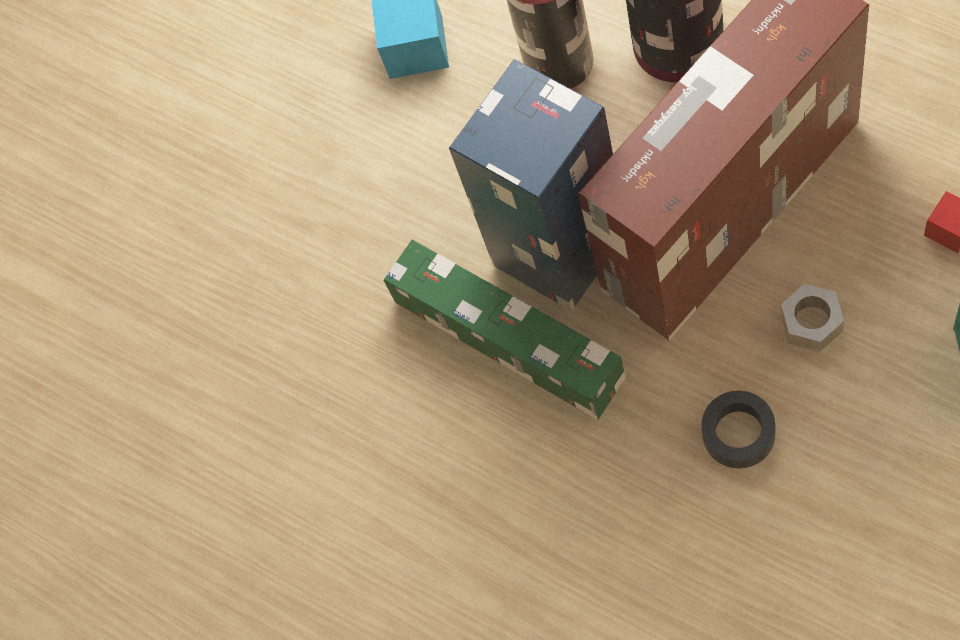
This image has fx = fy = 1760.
The distance from the camera to the nut at column 812, row 300 is four feet.
The distance from the camera to the cube at column 410, row 36 comes out to four feet.
The distance between the lens and the box at column 506, row 329 is four feet.
The range from the camera to the spot at pixel column 393, row 396 is four feet.
